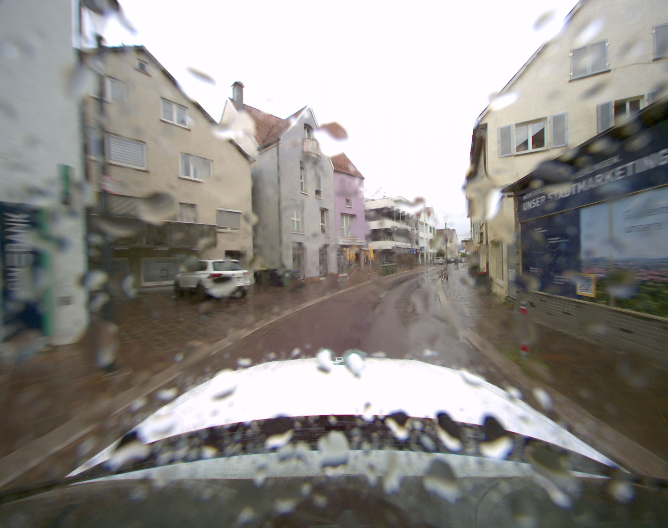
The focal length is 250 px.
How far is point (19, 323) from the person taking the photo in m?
4.06

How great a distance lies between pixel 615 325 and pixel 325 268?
56.4 ft

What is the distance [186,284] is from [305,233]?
875 centimetres

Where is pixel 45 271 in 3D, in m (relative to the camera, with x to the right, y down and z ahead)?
(-5.01, 0.16, 4.27)

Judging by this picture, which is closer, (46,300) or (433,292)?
(46,300)

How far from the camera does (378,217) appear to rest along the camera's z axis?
44.7 m

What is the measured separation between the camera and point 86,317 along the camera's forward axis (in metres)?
4.78

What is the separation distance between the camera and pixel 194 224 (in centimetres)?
1235

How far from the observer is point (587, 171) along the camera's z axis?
4.62m

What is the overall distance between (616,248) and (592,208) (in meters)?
0.87

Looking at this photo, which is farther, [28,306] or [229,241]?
[229,241]

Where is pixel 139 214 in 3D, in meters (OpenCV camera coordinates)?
(-9.83, -2.35, 12.30)

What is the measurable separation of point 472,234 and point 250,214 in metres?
22.3

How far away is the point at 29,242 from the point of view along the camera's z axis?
4154 mm

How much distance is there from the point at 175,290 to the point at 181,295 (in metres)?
0.47

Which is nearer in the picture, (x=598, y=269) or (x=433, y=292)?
(x=598, y=269)

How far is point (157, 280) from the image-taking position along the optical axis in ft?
42.0

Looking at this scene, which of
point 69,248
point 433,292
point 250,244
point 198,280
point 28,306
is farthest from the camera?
point 250,244

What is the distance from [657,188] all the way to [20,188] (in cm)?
987

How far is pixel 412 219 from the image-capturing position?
175ft

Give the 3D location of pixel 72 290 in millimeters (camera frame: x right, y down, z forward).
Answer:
(-4944, 520, 4649)

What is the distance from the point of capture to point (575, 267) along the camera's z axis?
16.4ft

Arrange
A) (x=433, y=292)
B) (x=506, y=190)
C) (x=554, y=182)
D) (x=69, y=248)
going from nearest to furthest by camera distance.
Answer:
(x=69, y=248) → (x=554, y=182) → (x=506, y=190) → (x=433, y=292)
